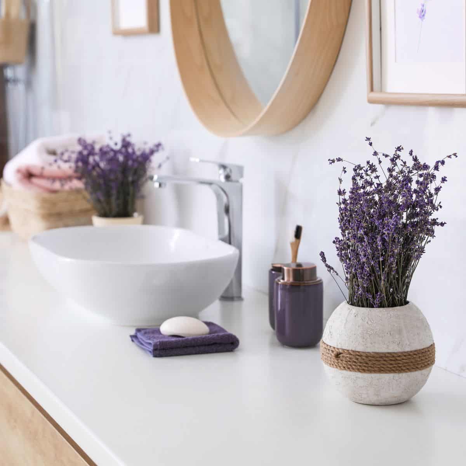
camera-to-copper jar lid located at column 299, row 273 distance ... 1.72 m
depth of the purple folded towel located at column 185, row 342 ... 1.71 m
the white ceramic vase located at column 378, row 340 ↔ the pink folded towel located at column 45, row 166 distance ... 1.26 m
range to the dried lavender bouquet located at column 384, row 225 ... 1.45 m
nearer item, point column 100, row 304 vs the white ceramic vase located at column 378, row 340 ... the white ceramic vase located at column 378, row 340
